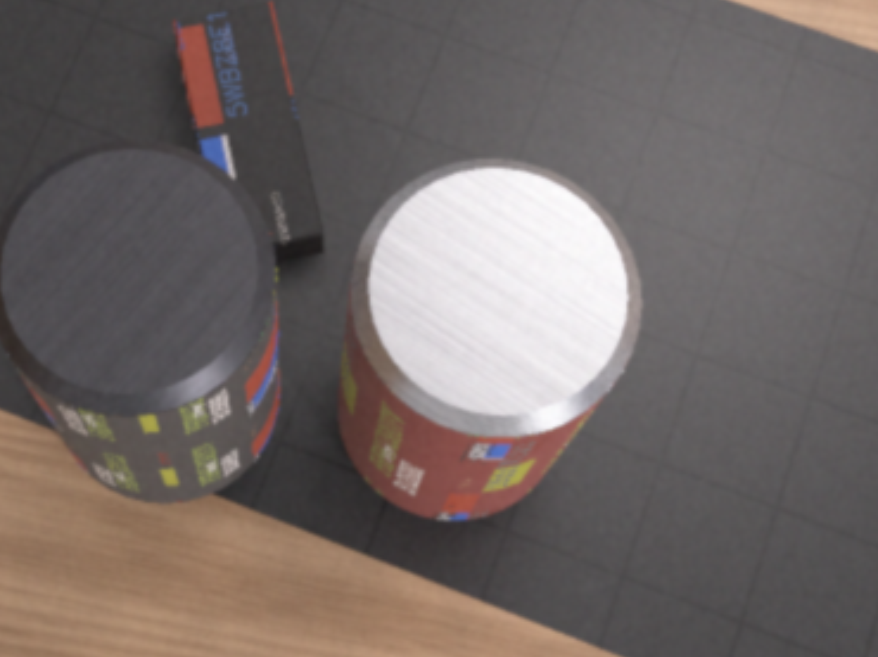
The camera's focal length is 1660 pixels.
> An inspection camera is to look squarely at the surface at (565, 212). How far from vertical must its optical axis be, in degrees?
0 deg
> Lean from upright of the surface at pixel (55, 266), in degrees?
90 deg
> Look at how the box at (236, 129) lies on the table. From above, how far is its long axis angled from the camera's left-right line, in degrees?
77 deg
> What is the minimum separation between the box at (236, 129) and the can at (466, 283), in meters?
0.028 m
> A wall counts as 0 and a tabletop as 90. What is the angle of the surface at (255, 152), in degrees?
90 deg
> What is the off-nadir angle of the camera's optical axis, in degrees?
17 deg
